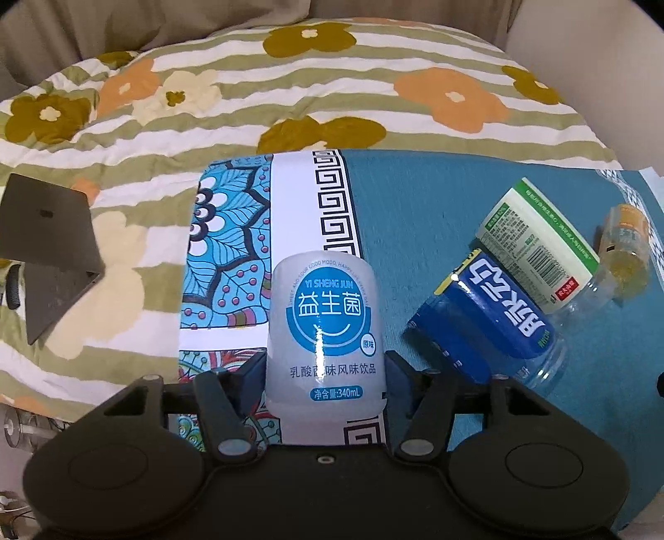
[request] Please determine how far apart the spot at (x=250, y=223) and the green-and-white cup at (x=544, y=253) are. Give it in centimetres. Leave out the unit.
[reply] 21.1
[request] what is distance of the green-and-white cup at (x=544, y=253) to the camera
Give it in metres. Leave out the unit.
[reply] 0.163
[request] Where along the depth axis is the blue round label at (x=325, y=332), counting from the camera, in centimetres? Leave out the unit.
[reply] 12.6
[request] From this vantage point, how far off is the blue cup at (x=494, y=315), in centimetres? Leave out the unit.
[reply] 13.7
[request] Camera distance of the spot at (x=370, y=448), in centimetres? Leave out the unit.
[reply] 6.2
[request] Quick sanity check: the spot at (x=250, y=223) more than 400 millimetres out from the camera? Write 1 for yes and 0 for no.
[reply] 0
